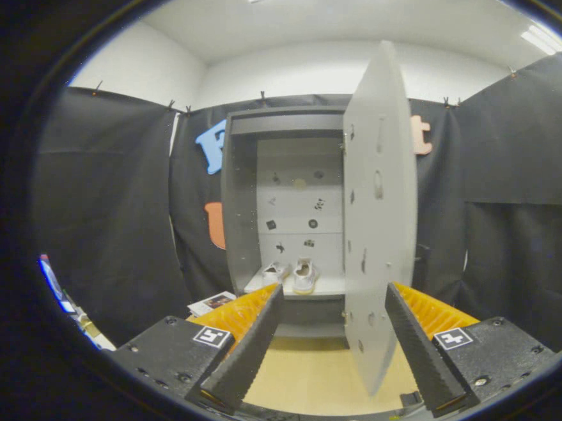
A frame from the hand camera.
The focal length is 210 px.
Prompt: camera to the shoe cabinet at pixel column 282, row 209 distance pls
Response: Roughly 80.4 cm

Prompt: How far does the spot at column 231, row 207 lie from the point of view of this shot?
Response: Roughly 57.5 cm

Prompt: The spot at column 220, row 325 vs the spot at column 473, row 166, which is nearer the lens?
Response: The spot at column 220, row 325

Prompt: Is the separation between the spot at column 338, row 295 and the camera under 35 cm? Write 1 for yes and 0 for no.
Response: 0

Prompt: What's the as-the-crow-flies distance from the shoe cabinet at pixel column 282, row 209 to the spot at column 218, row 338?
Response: Roughly 73.5 cm

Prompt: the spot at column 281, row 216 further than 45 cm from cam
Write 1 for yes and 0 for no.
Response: 1

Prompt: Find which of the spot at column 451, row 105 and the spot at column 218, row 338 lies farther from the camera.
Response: The spot at column 451, row 105

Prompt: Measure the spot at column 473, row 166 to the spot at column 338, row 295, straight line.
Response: Roughly 103.3 cm

